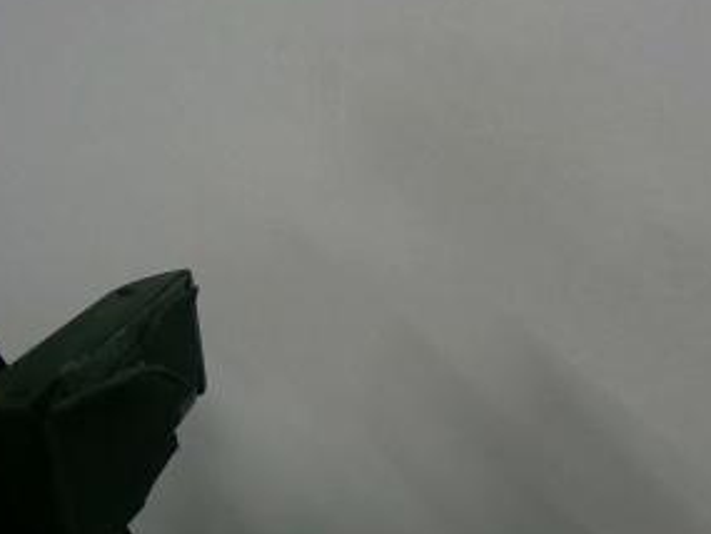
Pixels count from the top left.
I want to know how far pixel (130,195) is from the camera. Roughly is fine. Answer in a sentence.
Pixel (130,195) lies at roughly 0.16 m from the camera.
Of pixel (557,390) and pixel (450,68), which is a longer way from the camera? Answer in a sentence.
Between pixel (557,390) and pixel (450,68), the object deeper in the scene is pixel (450,68).
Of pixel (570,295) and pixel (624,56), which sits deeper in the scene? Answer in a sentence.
Of the two, pixel (570,295) and pixel (624,56), the farther is pixel (624,56).
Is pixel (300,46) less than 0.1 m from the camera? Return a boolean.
false
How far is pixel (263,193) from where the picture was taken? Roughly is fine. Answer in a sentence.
The scene depth at pixel (263,193) is 0.16 m.
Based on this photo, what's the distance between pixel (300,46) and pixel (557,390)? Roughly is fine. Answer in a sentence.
The distance separating pixel (300,46) and pixel (557,390) is roughly 0.13 m.
